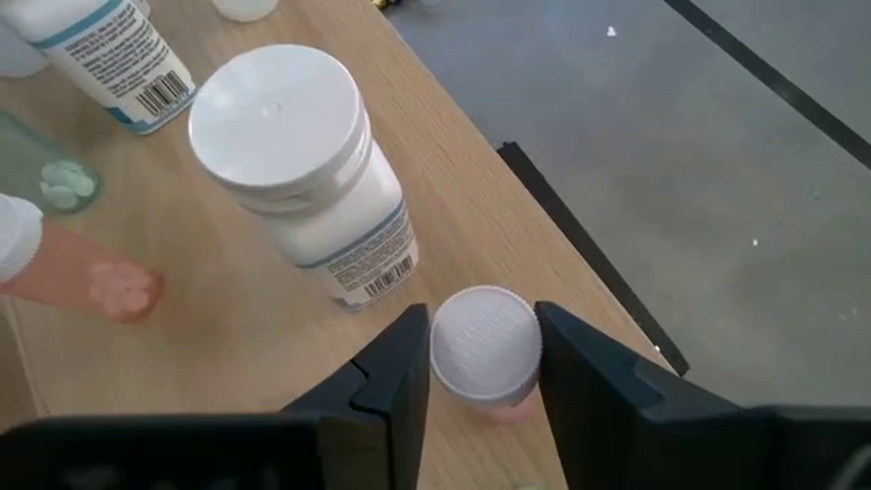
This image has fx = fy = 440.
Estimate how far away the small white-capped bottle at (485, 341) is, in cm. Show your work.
Physical span ≈ 2.7 cm
Opposite edges: (479, 409), (491, 286)
Apparent span = √((491 - 479)² + (409 - 286)²) = 124 px
Depth = focal length × physical span / apparent span = 440 × 2.7 / 124 = 9.6 cm
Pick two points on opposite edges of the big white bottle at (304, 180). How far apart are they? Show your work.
Physical span ≈ 3.6 cm
Opposite edges: (260, 221), (369, 120)
Apparent span = √((369 - 260)² + (221 - 120)²) = 149 px
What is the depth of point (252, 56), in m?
0.10
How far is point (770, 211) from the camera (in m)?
1.22
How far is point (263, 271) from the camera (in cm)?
17.4
